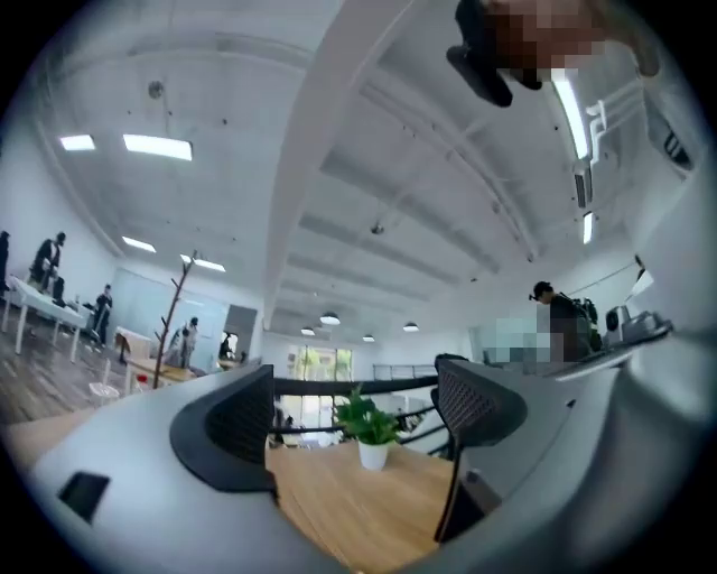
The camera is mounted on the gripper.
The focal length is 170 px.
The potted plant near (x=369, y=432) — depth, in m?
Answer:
0.44 meters
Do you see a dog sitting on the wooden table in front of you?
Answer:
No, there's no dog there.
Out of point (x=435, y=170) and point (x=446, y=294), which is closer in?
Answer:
point (x=435, y=170)
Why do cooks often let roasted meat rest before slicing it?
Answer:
Resting helps the meat keep more of its juices when it is cut.
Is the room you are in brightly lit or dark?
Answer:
Bright
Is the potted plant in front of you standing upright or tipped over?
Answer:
Standing upright
